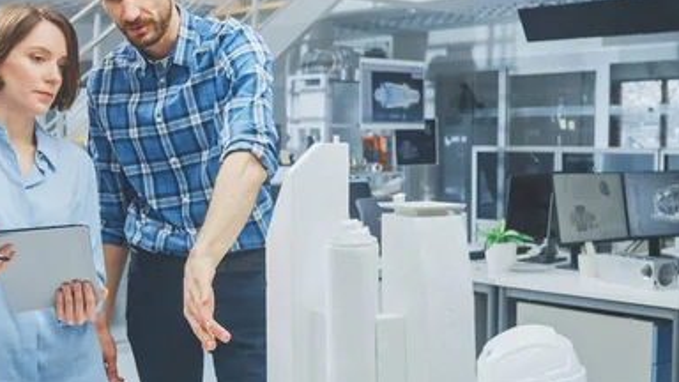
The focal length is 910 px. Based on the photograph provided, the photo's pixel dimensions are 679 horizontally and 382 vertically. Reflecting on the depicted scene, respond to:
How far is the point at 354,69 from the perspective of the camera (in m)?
9.11

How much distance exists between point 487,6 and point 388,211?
276 inches

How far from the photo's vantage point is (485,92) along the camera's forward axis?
9.64m

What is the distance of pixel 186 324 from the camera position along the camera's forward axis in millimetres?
1681

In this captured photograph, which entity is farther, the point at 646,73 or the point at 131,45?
the point at 646,73

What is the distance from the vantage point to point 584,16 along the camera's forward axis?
24.1 ft

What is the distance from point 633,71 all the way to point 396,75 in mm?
2147

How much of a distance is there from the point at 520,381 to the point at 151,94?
0.92 meters

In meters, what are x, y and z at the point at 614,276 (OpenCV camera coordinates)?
(1.14, 0.36, 3.85)

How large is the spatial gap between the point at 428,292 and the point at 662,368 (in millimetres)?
2763

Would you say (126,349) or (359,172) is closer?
(126,349)

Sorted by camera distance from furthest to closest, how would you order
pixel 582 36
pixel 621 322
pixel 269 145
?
pixel 582 36, pixel 621 322, pixel 269 145

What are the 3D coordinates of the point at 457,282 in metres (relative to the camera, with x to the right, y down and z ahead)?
(0.13, 0.10, 1.04)

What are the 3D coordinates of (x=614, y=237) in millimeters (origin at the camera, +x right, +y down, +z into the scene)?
(1259, 216, 4263)

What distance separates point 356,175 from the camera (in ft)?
26.7

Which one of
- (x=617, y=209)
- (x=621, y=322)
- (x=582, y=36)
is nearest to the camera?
(x=621, y=322)

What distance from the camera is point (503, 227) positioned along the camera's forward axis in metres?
4.41

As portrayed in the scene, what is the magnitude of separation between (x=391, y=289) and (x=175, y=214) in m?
0.72

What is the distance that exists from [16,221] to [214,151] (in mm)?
373

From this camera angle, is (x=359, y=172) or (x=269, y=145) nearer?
(x=269, y=145)

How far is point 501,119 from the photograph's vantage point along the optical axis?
947cm

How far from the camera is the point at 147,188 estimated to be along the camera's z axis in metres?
1.68

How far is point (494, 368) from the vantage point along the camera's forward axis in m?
1.86
